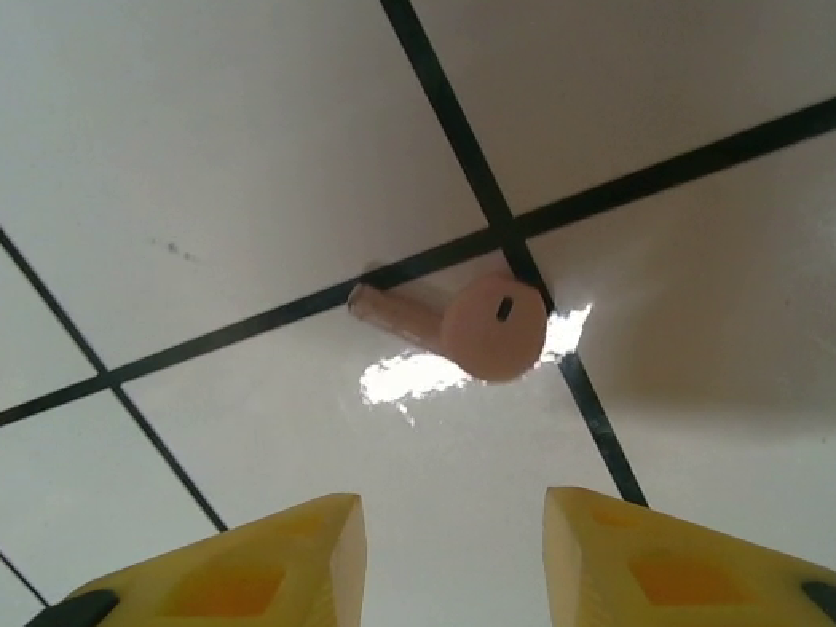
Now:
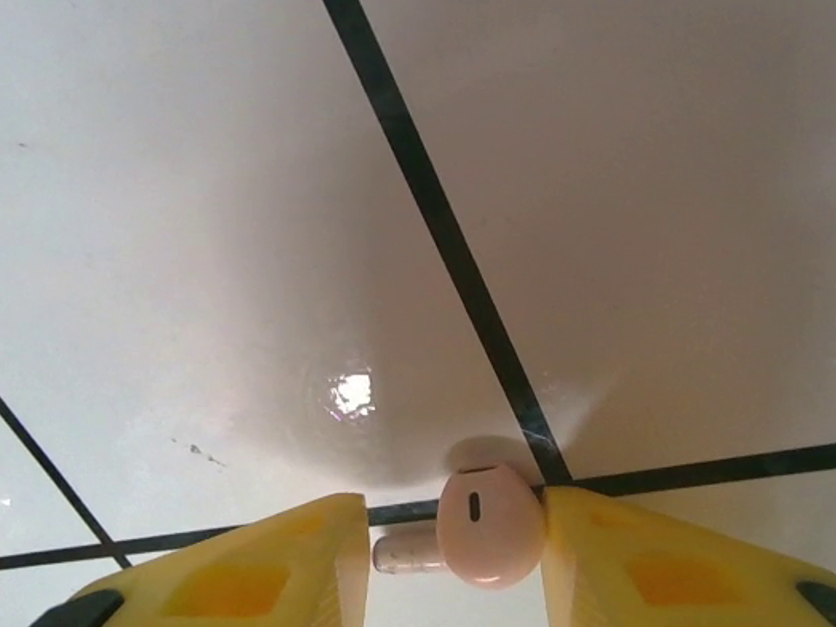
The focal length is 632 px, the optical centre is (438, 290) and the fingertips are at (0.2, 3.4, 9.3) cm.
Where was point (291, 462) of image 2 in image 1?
[266, 256]
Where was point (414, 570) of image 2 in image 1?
[392, 330]
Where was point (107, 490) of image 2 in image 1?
[100, 313]
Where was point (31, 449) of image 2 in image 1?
[32, 280]
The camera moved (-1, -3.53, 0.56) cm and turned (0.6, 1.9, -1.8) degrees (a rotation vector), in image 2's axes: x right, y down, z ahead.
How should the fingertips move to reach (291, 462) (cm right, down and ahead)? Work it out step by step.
Same point in image 1: (266, 256)
Lens distortion: small
Corrected for the turn = (266, 256) rotated by (-0.6, -1.9, 1.8) degrees = (244, 257)
Disparity in y = 257 - 462 = -205 px
Pixels from centre = 257 - 290 = -33 px
Depth = (focal length * move down - pixels from centre * move ahead) / disparity = (632 * (-3.53) - (-33) * 0.56) / (-205) = (-2230.96 - (-18.48)) / (-205) = -2212.48 / (-205) = 10.8 cm
Right of the camera = (x - centre x) * depth / focal length = (291 - 438) * 10.8 / 632 = -2.5 cm
Down from the camera = (y - centre y) * depth / focal length = (462 - 290) * 10.8 / 632 = 2.9 cm
Offset = (right, down, depth) - fingertips = (-2.5, 2.9, 10.8) - (0.2, 3.4, 9.3) = (-2.7, -0.5, 1.5) cm
Between the fingers? no
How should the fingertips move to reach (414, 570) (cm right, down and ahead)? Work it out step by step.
Same point in image 1: (392, 330)
Lens distortion: small
Corrected for the turn = (392, 330) rotated by (-0.6, -1.9, 1.8) degrees = (369, 335)
Disparity in y = 335 - 570 = -235 px
Pixels from centre = 335 - 290 = 45 px
Depth = (focal length * move down - pixels from centre * move ahead) / disparity = (632 * (-3.53) - 45 * 0.56) / (-235) = (-2230.96 - 25.2) / (-235) = -2256.16 / (-235) = 9.6 cm
Right of the camera = (x - centre x) * depth / focal length = (414 - 438) * 9.6 / 632 = -0.4 cm
Down from the camera = (y - centre y) * depth / focal length = (570 - 290) * 9.6 / 632 = 4.3 cm
Offset = (right, down, depth) - fingertips = (-0.4, 4.3, 9.6) - (0.2, 3.4, 9.3) = (-0.6, 0.9, 0.3) cm
Between the fingers? yes
